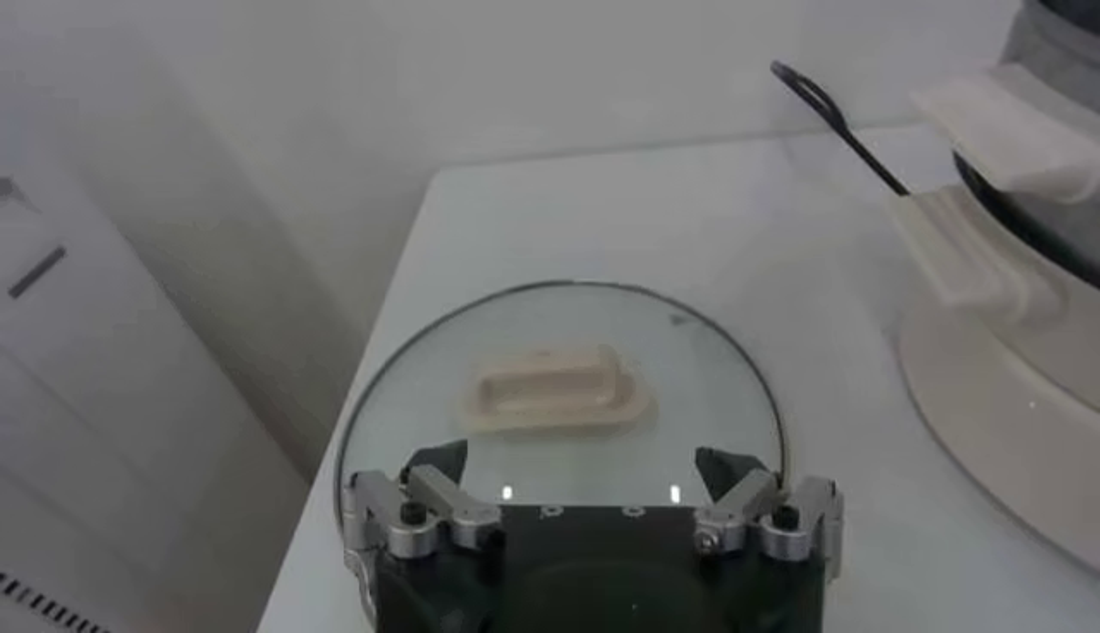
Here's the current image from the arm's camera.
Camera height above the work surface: 29.0 cm.
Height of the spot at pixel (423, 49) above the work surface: 12.4 cm.
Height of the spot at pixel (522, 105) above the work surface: 6.1 cm.
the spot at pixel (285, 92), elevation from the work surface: 9.9 cm.
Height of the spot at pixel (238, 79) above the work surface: 11.7 cm.
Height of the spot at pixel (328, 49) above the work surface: 13.4 cm.
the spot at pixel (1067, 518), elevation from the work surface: 3.3 cm.
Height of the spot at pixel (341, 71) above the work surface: 11.3 cm.
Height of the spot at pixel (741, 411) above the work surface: 0.0 cm.
